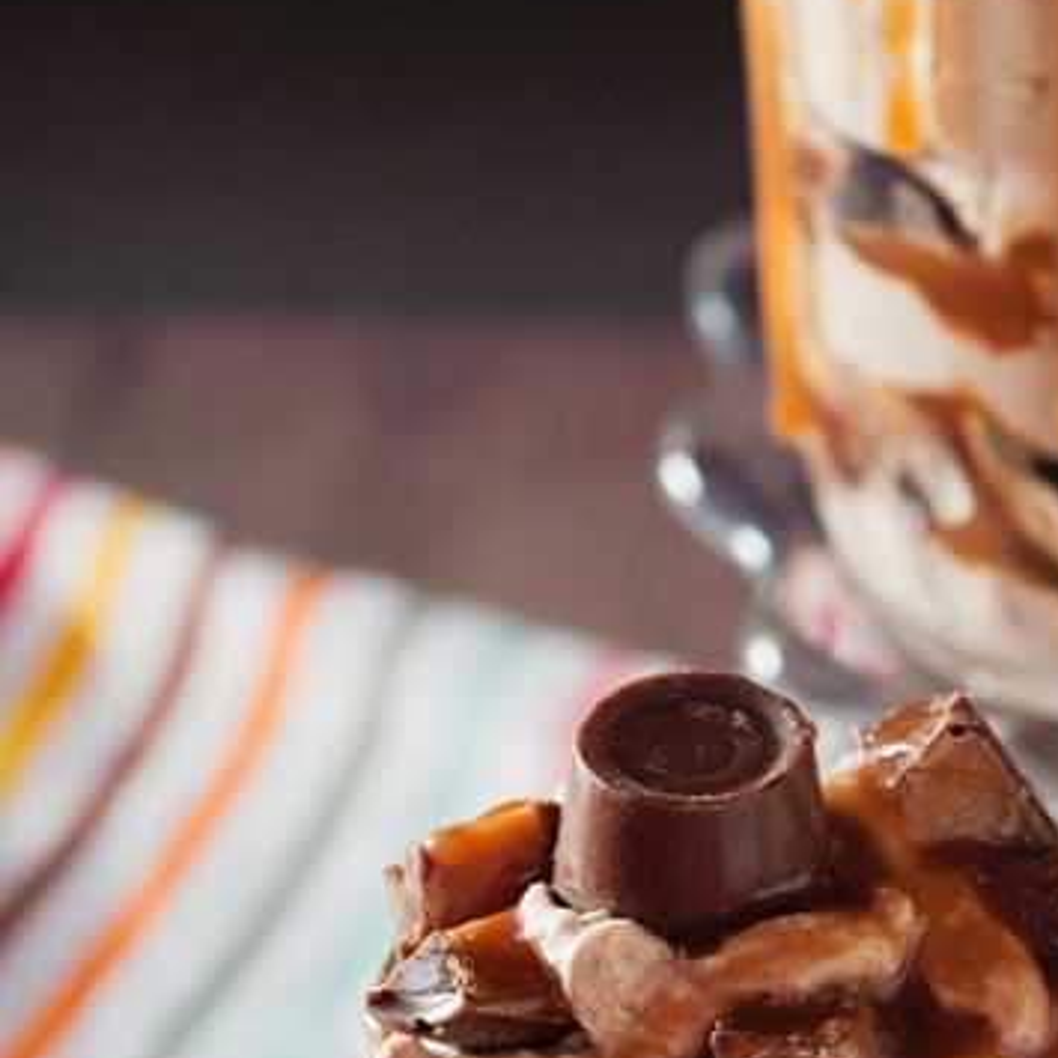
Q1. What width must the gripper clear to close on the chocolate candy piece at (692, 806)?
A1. 2.2 cm

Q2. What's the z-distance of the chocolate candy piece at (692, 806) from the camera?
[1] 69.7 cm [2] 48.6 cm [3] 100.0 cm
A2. 2

